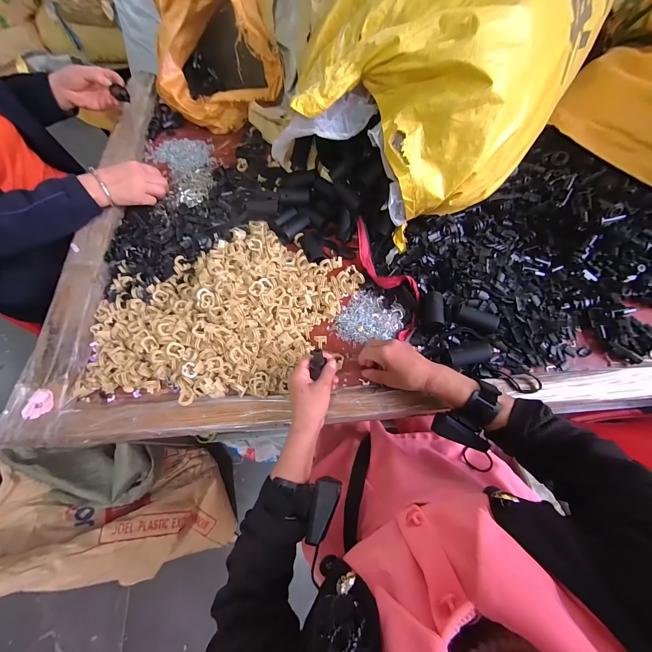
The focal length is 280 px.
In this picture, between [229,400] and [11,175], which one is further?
[11,175]

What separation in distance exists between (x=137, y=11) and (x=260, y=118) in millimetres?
623

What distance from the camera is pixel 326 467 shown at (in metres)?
0.489

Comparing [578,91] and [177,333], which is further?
[578,91]

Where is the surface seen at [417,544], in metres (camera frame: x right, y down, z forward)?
(0.072, 0.171, 0.219)

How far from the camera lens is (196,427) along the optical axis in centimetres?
43.1

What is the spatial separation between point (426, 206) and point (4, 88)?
860 millimetres

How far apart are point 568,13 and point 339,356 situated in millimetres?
551

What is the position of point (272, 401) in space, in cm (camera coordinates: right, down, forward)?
(-8.2, 11.7, 43.5)

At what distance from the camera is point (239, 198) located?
0.571m

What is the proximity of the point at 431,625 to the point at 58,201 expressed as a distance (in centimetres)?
74.2

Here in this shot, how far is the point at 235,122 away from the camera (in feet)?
2.202

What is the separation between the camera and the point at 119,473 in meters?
0.655

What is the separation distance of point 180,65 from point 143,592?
1.520 meters

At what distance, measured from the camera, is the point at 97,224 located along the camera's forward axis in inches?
21.46

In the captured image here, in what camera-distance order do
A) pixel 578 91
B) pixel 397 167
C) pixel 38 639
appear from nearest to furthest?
pixel 397 167
pixel 578 91
pixel 38 639

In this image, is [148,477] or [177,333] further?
[148,477]

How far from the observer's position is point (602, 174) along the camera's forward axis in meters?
0.489

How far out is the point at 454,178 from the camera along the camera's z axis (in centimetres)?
40.9

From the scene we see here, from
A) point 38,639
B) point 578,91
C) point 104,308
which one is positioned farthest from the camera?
point 38,639

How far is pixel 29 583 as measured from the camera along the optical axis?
516mm

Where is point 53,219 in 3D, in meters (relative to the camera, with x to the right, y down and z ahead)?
(-0.484, -0.189, 0.504)

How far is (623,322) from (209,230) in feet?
2.411
